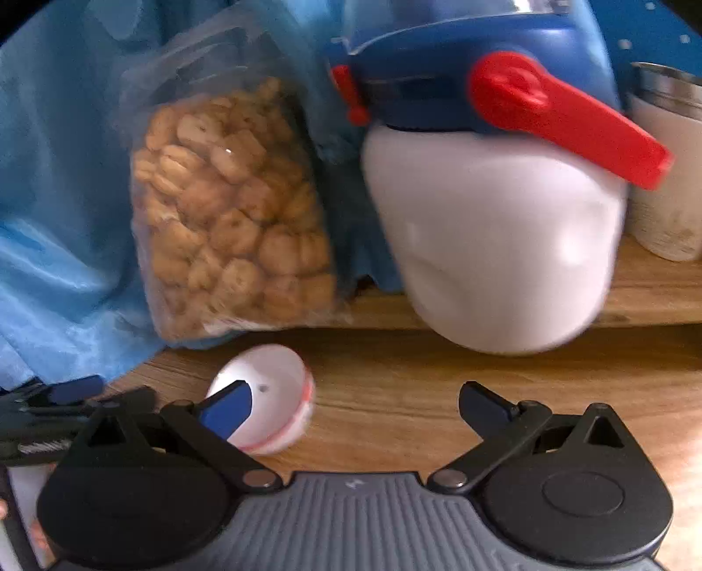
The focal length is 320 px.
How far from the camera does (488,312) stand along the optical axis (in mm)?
118

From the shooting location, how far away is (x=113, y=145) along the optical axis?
0.705 feet

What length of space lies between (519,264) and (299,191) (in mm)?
125

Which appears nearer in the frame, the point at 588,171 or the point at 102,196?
the point at 588,171

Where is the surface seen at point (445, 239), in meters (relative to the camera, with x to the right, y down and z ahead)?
(0.031, -0.023, 0.108)

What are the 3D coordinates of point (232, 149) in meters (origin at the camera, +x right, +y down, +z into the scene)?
(-0.065, -0.082, 0.151)

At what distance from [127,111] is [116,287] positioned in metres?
0.240

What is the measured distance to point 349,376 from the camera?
0.247m

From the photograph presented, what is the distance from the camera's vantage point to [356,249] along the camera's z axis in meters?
0.191

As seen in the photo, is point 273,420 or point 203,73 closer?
point 203,73

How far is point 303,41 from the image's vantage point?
9.6 centimetres

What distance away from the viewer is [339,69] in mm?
91

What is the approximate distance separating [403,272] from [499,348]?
0.181 feet

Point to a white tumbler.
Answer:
(667, 176)

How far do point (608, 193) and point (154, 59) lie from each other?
28.2 centimetres

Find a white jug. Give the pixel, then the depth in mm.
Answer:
(496, 246), 97 mm

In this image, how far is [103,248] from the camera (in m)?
0.292

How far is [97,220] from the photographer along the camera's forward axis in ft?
0.852

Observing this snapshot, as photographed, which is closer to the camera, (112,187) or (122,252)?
(112,187)
